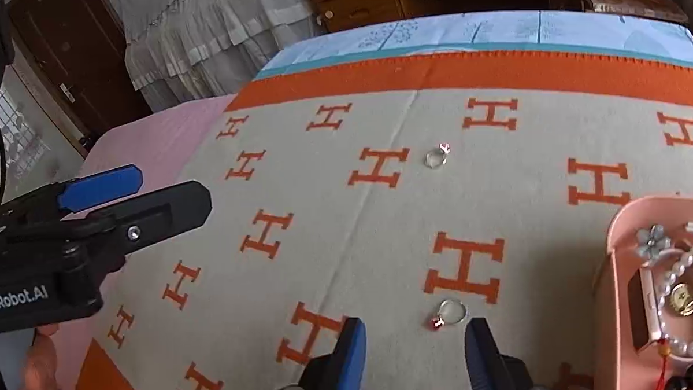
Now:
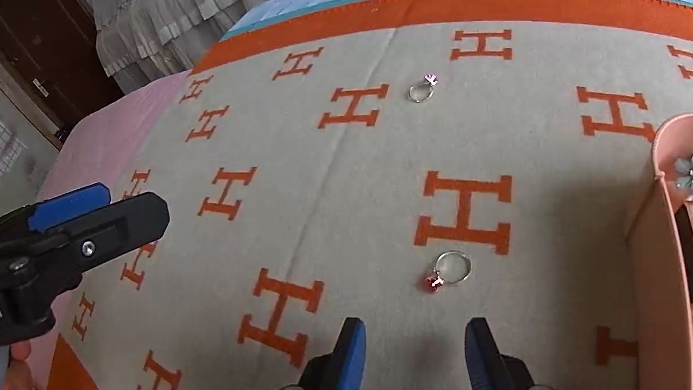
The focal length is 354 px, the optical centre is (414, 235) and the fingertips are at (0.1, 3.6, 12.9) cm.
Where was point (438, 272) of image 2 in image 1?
[441, 315]
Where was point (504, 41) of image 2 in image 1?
[510, 111]
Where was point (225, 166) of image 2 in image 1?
[264, 209]
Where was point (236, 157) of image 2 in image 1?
[274, 201]
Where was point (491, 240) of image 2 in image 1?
[484, 292]
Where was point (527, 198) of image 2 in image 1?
[515, 257]
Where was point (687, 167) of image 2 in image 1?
[647, 237]
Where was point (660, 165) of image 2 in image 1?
[616, 241]
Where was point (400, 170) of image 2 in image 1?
[415, 228]
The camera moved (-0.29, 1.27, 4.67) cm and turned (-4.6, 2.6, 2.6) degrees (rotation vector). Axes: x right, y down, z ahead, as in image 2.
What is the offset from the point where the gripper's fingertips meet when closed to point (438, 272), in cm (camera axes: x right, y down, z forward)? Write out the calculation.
Match in image 1: (441, 315)
Lens distortion: small
Corrected for the turn = (441, 315) rotated by (4.6, -2.6, -2.6) degrees = (428, 285)
Disparity in y = 285 − 272 = 13 px
Pixels from centre = 285 − 235 = 50 px
Depth = (focal length × move down − pixels from centre × move ahead) / disparity = (354 × 1.27 − 50 × 4.67) / 13 = (449.58 − 233.5) / 13 = 216.08 / 13 = 16.6 cm
Right of the camera = (x − centre x) × depth / focal length = (438 − 414) × 16.6 / 354 = 1.1 cm
Down from the camera = (y − centre y) × depth / focal length = (272 − 235) × 16.6 / 354 = 1.7 cm
From the fingertips = (right, down, depth) − fingertips = (1.1, 1.7, 16.6) − (0.1, 3.6, 12.9) = (1.0, -1.9, 3.7) cm
Between the fingers? no
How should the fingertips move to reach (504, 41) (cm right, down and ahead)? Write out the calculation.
Match in image 1: (510, 111)
Lens distortion: too large to triangulate
Estimated depth ≈ 23.4 cm
Right of the camera ≈ 6.8 cm
Down from the camera ≈ -14.7 cm
From the fingertips = (right, down, depth) − fingertips = (6.8, -14.7, 23.4) − (0.1, 3.6, 12.9) = (6.7, -18.3, 10.5) cm
Between the fingers? no
